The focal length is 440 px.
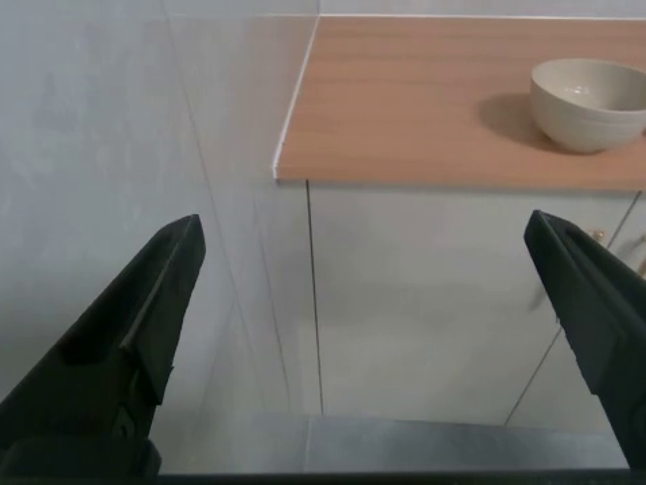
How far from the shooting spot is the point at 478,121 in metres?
0.552

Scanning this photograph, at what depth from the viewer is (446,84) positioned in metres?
0.647

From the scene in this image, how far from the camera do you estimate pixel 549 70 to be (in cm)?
56.9

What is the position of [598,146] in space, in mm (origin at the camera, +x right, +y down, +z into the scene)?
(312, -109, 490)

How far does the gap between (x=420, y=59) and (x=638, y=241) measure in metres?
0.422

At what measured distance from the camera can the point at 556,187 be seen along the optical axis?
465mm

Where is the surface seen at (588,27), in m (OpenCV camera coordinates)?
(0.514, -0.415, 0.837)

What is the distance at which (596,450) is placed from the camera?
967mm

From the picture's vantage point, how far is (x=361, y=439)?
1.008 meters

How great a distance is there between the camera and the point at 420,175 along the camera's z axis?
0.453 m

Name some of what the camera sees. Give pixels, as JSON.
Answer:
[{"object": "cream bowl", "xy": [598, 100]}]

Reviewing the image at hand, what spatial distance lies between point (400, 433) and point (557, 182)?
0.755 meters

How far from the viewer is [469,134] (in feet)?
1.732
